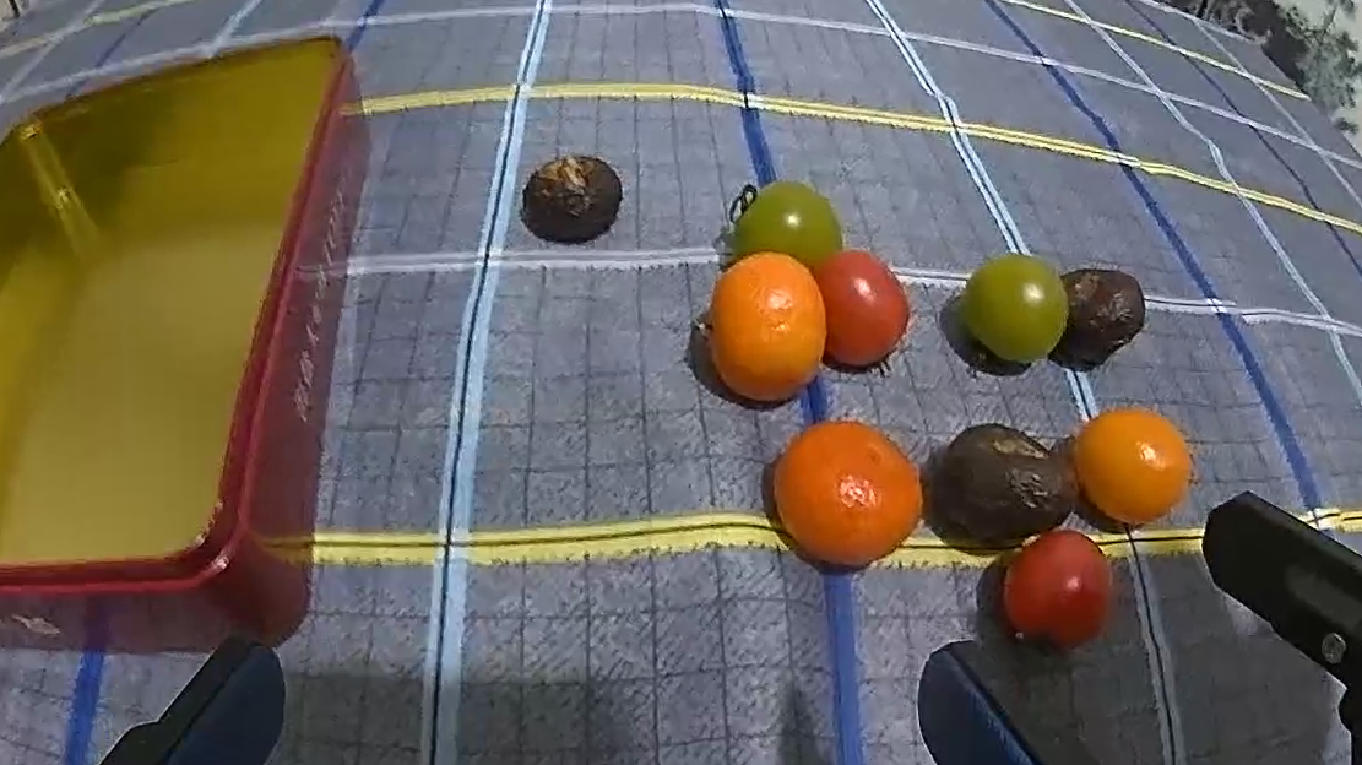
Question: Name the side of the red tomato seen at (1056, 580) where the dark brown wrinkled fruit seen at (571, 199) isn't, right or left.
A: right
B: left
Answer: A

Question: If your gaze crosses the photo side to side and lands on the red tomato seen at (1056, 580) earlier than the dark brown wrinkled fruit seen at (571, 199), which edge is it heading toward, right or left?
A: right
B: left
Answer: B

Question: If you moved straight from the lens to each object at the same pace, which trip, to the red tomato seen at (1056, 580) or the dark brown wrinkled fruit seen at (571, 199), would be slower?
A: the red tomato
B: the dark brown wrinkled fruit
Answer: B

